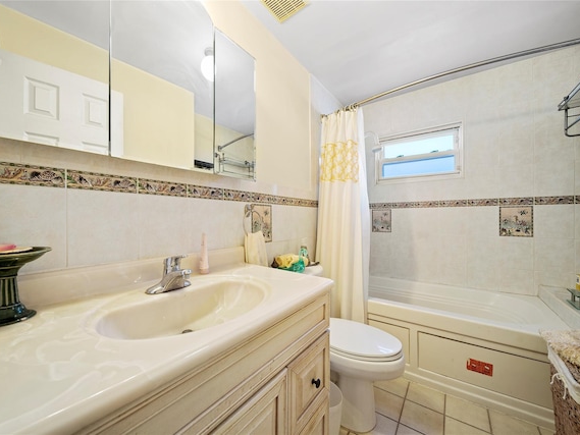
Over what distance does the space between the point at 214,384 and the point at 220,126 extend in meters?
1.09

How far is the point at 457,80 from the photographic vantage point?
2.06 m

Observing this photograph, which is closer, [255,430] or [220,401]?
[220,401]

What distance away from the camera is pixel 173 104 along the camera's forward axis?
96cm

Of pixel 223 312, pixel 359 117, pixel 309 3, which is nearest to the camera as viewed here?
pixel 223 312

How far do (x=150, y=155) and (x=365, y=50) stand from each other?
163 centimetres

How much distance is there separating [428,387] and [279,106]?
2.11m

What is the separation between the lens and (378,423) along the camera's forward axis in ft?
4.05

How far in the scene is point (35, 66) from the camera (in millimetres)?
616

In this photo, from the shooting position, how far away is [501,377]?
1.32 m

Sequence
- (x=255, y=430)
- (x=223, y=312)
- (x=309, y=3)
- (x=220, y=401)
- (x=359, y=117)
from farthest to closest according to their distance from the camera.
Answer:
(x=359, y=117)
(x=309, y=3)
(x=223, y=312)
(x=255, y=430)
(x=220, y=401)

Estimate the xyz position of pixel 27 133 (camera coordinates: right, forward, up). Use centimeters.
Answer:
(-73, 60, 23)

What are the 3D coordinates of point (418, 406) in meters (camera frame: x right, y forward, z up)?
(0.75, 1.36, -1.11)

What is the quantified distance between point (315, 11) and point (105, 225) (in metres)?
1.56

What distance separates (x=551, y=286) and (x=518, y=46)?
1762mm

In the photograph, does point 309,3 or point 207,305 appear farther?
point 309,3

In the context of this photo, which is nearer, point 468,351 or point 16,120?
point 16,120

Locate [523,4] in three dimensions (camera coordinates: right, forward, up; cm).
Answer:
(131, 133, 120)

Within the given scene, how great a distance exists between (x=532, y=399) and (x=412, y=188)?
63.6 inches

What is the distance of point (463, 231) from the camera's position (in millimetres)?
2041

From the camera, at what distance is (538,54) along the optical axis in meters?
1.78

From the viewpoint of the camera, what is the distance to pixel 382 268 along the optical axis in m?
2.40

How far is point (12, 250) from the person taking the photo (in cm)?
51
